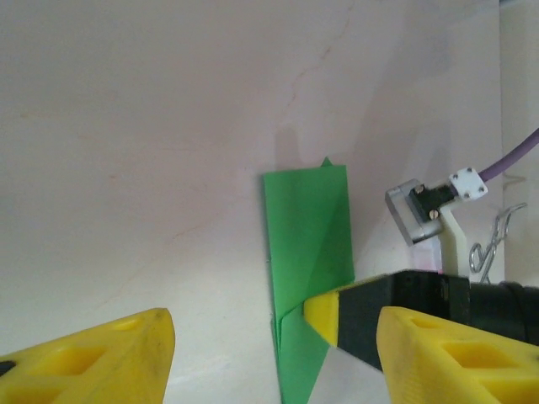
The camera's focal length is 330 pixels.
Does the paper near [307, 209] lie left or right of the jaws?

right

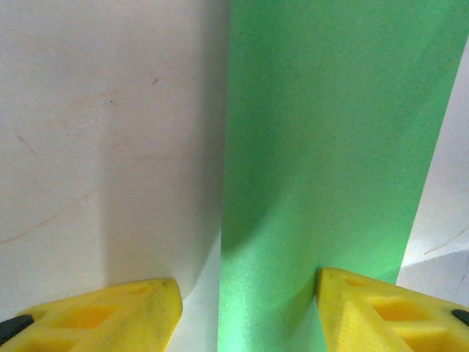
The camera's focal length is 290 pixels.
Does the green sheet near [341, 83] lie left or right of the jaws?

right

